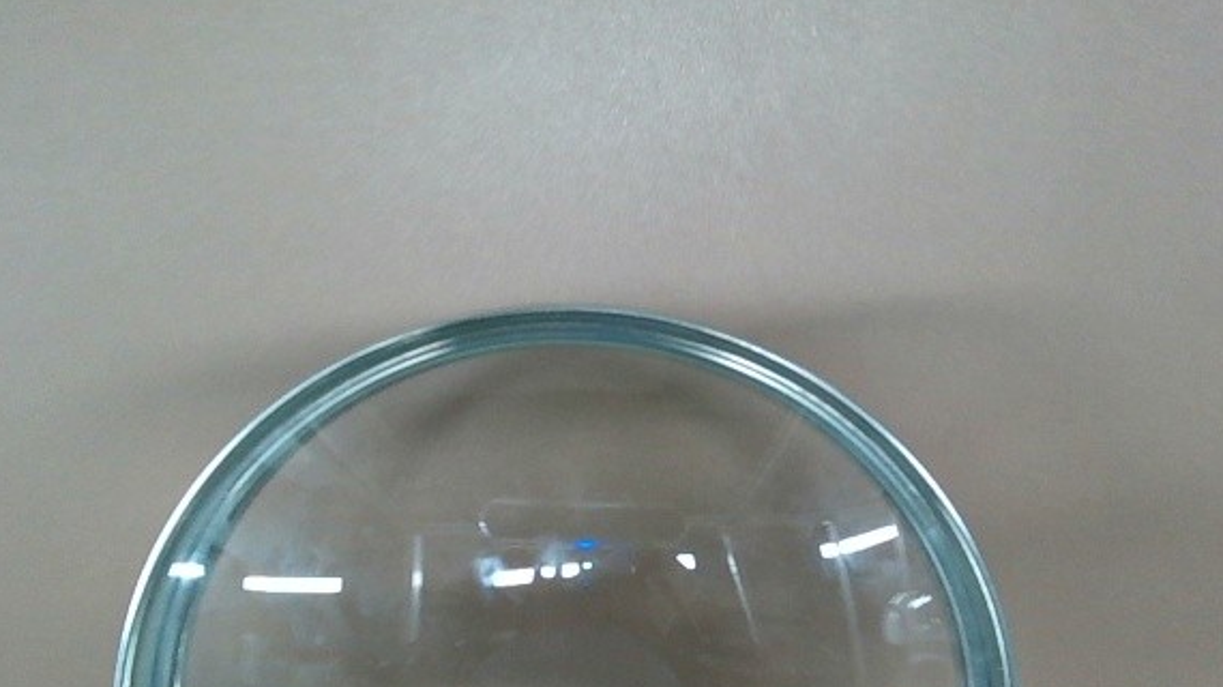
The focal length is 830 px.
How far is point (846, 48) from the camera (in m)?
0.203
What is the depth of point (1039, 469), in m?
0.232
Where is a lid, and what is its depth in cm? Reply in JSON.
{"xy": [612, 529], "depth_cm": 22.5}
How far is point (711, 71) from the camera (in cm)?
20.4
